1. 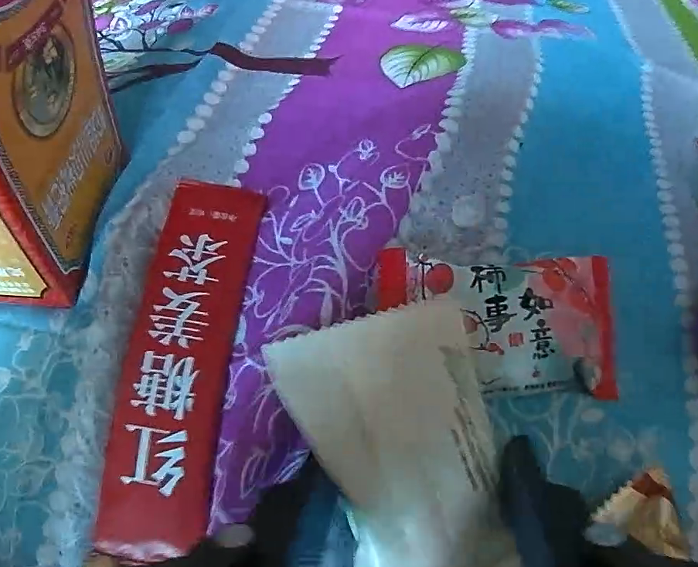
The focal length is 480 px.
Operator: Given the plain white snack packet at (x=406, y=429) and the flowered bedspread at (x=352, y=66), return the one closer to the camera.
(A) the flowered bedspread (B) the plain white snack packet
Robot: B
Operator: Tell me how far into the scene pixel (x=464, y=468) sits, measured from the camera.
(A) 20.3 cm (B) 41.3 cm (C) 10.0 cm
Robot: C
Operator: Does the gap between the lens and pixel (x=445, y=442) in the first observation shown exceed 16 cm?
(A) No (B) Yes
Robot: A
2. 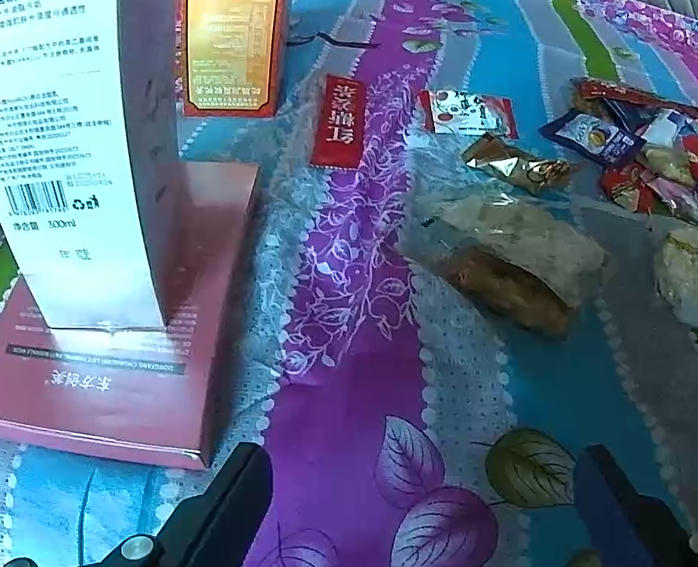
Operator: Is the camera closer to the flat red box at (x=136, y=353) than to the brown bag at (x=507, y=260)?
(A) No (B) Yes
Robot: B
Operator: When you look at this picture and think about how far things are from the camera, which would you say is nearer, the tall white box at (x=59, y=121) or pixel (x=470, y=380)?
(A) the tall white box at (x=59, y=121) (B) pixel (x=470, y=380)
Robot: A
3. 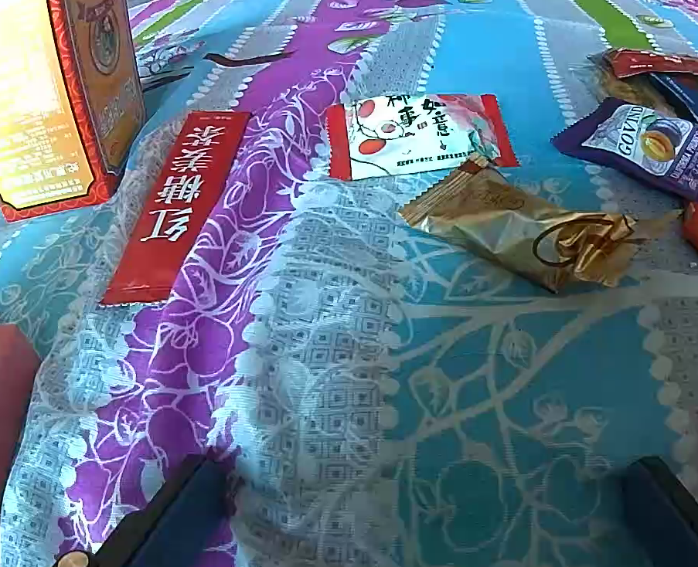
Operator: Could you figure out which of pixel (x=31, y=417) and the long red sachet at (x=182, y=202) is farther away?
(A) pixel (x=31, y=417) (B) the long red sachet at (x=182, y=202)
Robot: B
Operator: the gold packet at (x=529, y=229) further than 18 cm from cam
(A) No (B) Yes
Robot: A
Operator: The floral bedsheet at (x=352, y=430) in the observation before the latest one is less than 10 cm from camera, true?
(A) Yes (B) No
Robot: B
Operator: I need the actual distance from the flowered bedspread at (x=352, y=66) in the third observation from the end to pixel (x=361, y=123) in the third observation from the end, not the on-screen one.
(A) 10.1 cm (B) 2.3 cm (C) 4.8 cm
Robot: C
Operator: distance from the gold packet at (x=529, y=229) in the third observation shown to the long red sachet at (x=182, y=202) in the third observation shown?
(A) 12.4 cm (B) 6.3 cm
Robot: A
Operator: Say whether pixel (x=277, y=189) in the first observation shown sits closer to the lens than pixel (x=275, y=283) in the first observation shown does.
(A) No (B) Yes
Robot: A
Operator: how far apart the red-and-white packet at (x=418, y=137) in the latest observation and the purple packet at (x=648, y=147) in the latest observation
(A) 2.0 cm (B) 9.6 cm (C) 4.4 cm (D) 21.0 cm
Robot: B
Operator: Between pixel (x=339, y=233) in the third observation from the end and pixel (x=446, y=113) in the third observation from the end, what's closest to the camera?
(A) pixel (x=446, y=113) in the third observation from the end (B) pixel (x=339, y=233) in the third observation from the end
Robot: B
